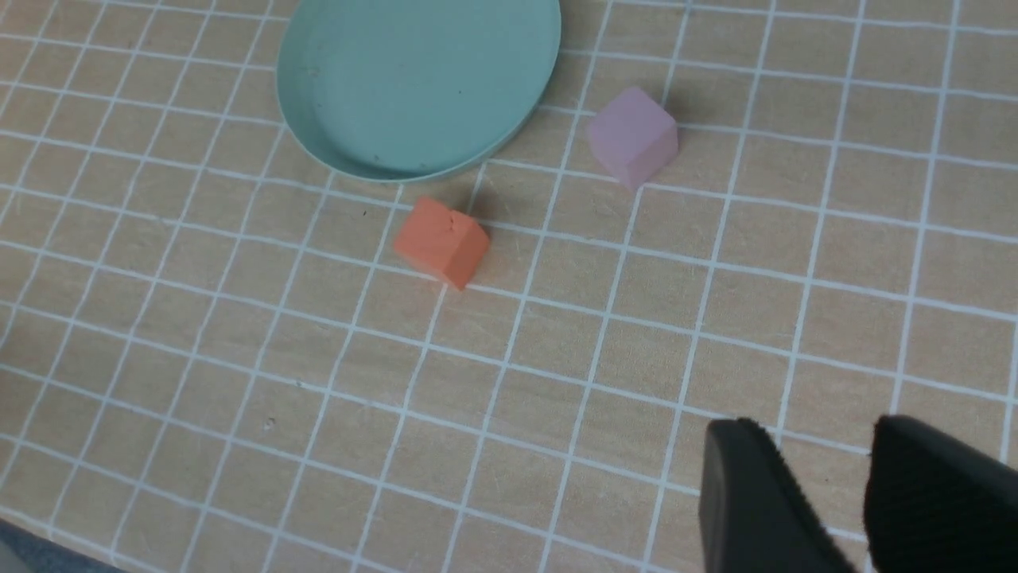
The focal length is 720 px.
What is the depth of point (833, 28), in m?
0.411
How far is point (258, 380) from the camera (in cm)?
42.8
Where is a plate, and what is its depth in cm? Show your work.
Location: (411, 76)
Edge pixels: (277, 91), (542, 91)
Apparent size = 542 - 277 = 265 px
Actual size ~ 17.4 cm
Depth = focal length * actual size / apparent size = 720 * 17.4 / 265 = 47.3 cm
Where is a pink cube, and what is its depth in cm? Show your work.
Location: (634, 130)
Edge pixels: (606, 106), (661, 168)
Apparent size = sqrt((661 - 606)**2 + (168 - 106)**2) = 83 px
Actual size ~ 4.6 cm
Depth = focal length * actual size / apparent size = 720 * 4.6 / 83 = 39.9 cm
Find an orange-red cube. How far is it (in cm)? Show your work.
Location: (443, 241)
Edge pixels: (404, 222), (479, 262)
Apparent size = sqrt((479 - 404)**2 + (262 - 222)**2) = 85 px
Actual size ~ 4.7 cm
Depth = focal length * actual size / apparent size = 720 * 4.7 / 85 = 39.8 cm
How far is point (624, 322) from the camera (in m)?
0.388
